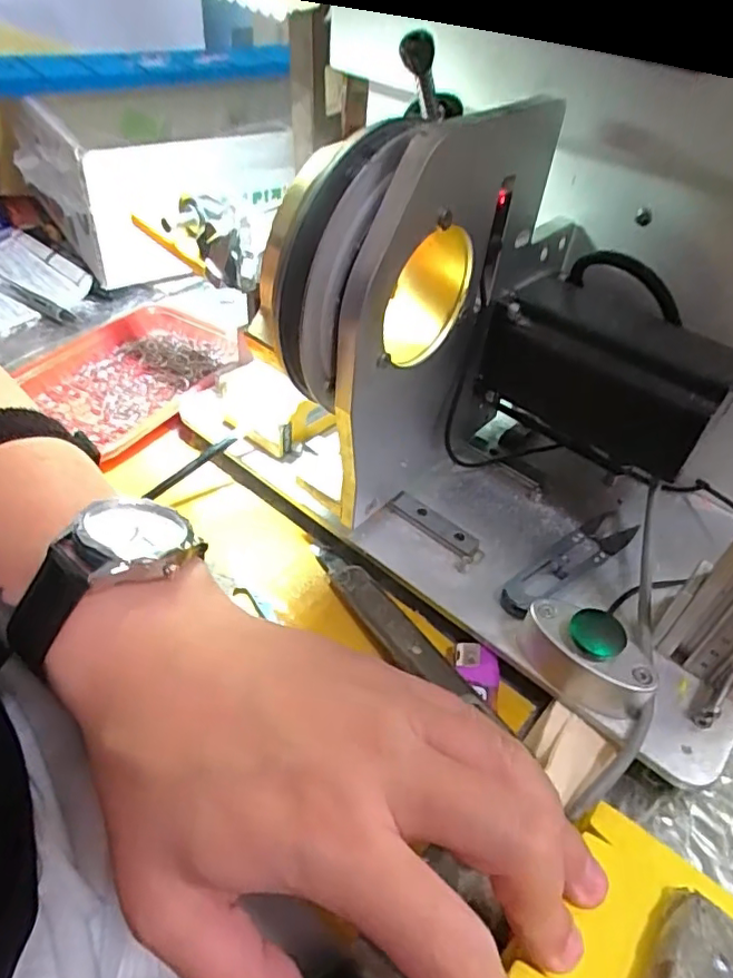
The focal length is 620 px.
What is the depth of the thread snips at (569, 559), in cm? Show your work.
Edges: (506, 613), (636, 524)
True span ≈ 8.3 cm
Apparent span = sqrt((636 - 506)^2 + (613 - 524)^2) = 158 px
Distance from the camera = focal length * true span / apparent span = 620 * 8.3 / 158 = 32.6 cm
